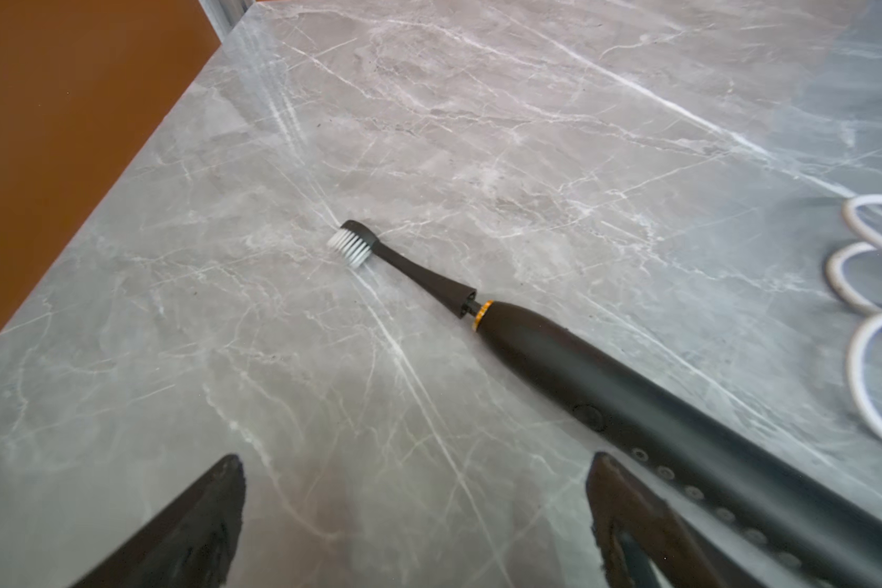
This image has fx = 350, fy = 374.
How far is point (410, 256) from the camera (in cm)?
17.6
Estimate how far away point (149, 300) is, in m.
0.184
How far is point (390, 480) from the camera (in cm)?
12.6
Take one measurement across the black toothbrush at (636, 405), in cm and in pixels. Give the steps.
Real size ≈ 2.2 cm
Edges: (614, 443), (651, 382)
Size in pixels = √((651 - 614)² + (443 - 382)²) = 71 px
